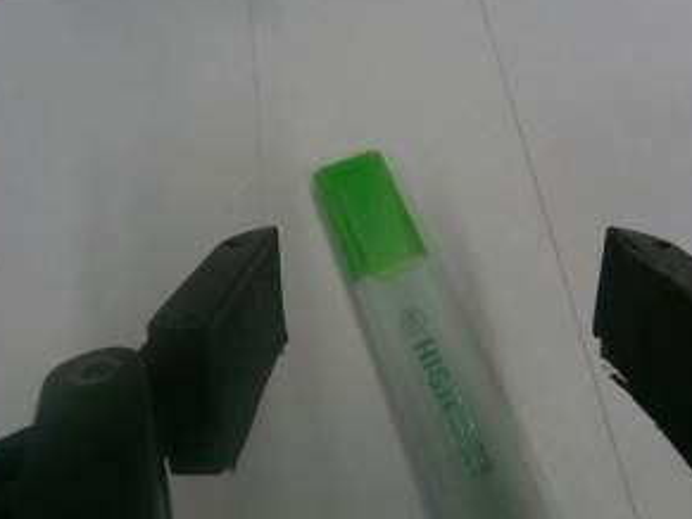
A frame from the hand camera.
Judging by the image, how wide do you think the green cap at (372,227) is? [cm] Leave out the unit.
=> 2.3
